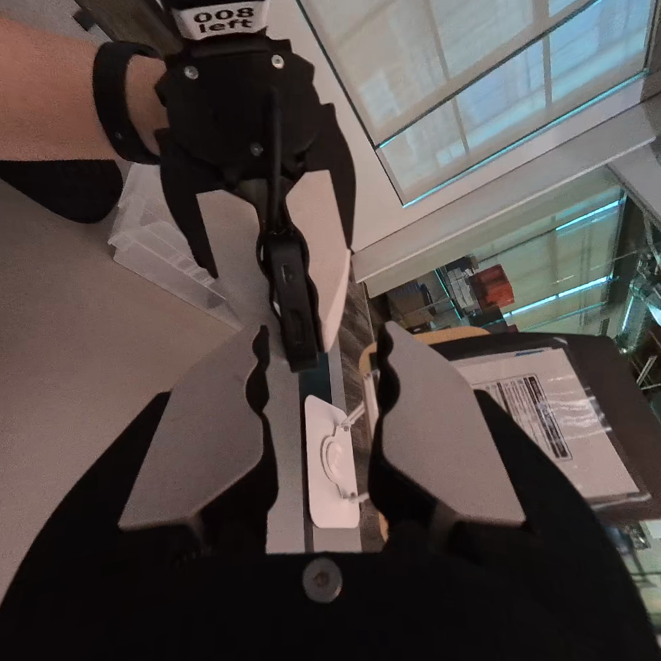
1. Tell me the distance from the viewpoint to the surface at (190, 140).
15.8cm
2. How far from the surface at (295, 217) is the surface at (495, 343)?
49.0cm
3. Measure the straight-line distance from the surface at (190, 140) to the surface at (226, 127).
1.8cm
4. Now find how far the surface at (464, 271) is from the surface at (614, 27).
203.8cm
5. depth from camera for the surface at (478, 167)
322.4cm
